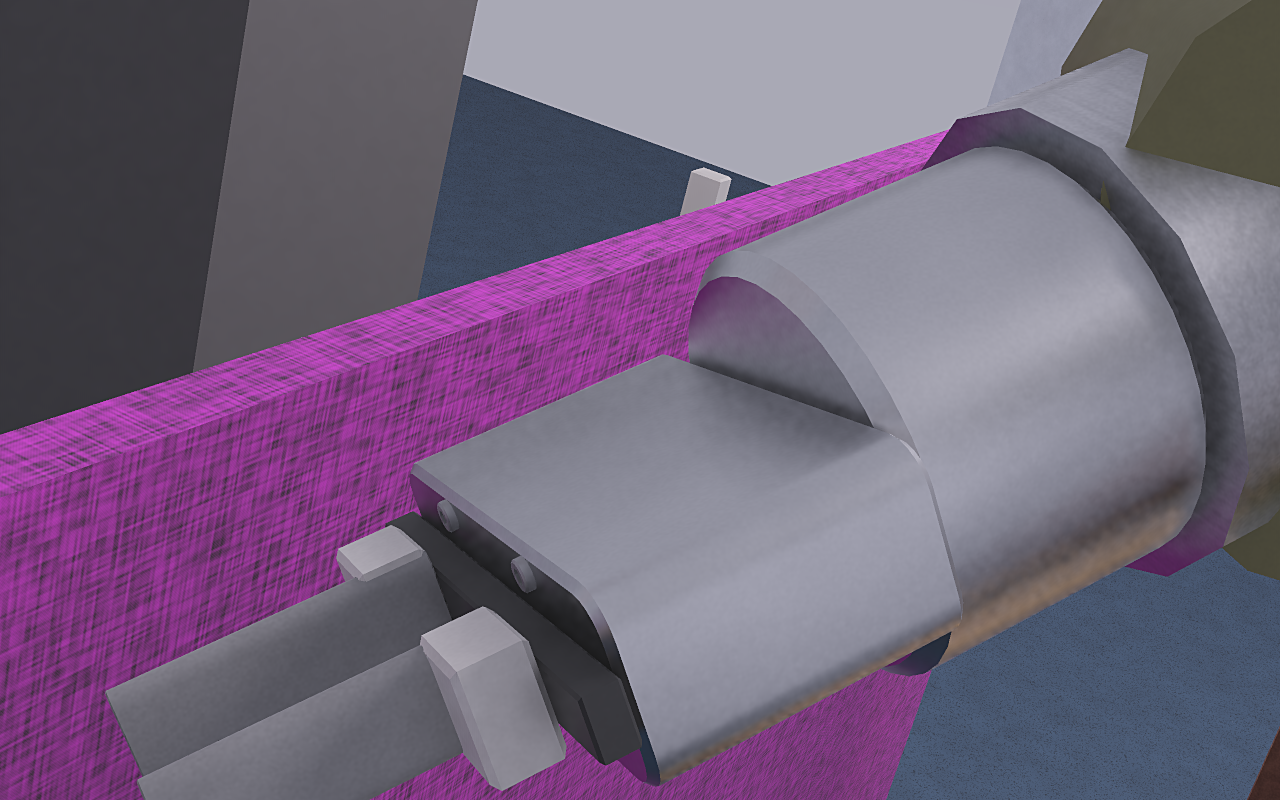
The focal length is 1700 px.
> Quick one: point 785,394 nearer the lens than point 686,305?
Yes.
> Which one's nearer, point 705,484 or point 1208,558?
Closer: point 705,484
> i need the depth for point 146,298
172 centimetres from the camera.
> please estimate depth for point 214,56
Looks like 161 centimetres.
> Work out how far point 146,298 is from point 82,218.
11 centimetres
